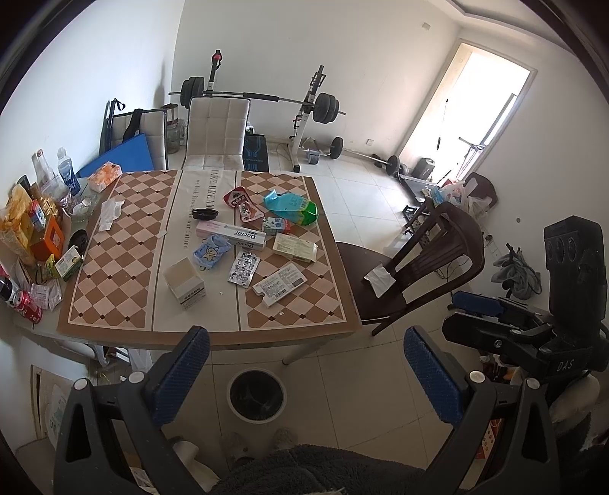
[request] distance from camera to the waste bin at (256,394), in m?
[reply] 0.987 meters
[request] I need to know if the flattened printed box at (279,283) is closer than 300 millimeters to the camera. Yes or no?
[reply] No
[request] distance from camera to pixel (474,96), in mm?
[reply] 2041 millimeters
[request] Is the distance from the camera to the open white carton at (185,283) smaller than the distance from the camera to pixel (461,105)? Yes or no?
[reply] Yes
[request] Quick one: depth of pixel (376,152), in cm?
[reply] 291.2 centimeters
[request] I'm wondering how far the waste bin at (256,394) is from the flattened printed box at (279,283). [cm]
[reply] 70.9 centimeters
